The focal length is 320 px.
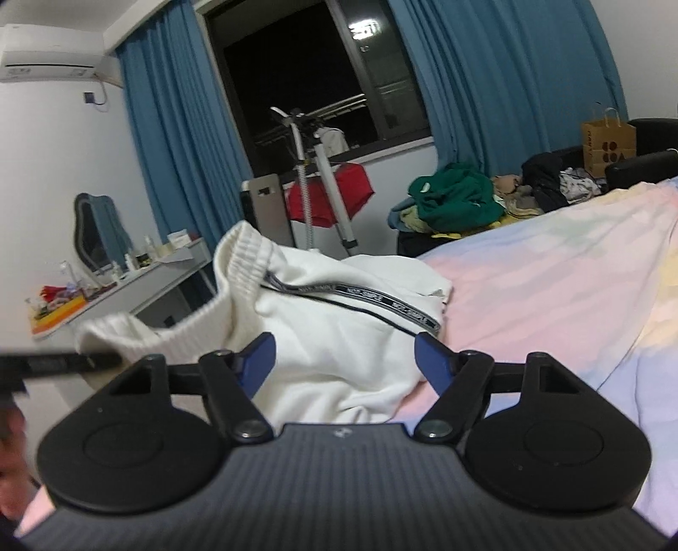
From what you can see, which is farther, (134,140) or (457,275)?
(134,140)

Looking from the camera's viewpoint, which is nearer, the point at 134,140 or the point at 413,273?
the point at 413,273

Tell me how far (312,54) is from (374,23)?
480mm

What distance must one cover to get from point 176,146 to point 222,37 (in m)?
0.961

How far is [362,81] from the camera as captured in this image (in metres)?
1.768

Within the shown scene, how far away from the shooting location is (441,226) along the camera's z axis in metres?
1.309

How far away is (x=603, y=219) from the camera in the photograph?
0.509 m

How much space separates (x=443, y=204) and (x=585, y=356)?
1173 millimetres

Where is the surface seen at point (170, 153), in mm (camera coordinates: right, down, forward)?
(-1300, -834, 1981)

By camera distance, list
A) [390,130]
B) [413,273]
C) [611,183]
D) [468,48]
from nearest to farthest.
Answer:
[413,273], [611,183], [468,48], [390,130]

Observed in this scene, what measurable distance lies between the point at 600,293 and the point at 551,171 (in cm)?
111.7

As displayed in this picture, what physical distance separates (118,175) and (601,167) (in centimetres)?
315.5

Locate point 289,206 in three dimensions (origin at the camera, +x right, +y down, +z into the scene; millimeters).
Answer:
(-282, -291, 1517)

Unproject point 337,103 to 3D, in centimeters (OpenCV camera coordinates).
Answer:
(-6.7, -111.7, 198.2)

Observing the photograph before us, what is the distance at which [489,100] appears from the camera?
150.7cm

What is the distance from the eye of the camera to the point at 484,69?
1440mm

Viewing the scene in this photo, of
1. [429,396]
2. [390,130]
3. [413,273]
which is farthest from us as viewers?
[390,130]

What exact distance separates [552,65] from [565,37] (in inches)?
10.80

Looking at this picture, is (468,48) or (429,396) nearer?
(429,396)

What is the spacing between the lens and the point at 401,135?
1.803m

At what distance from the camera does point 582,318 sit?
0.336 metres

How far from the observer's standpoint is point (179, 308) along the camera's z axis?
85.52 inches

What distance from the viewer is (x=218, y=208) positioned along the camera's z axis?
2.019 meters
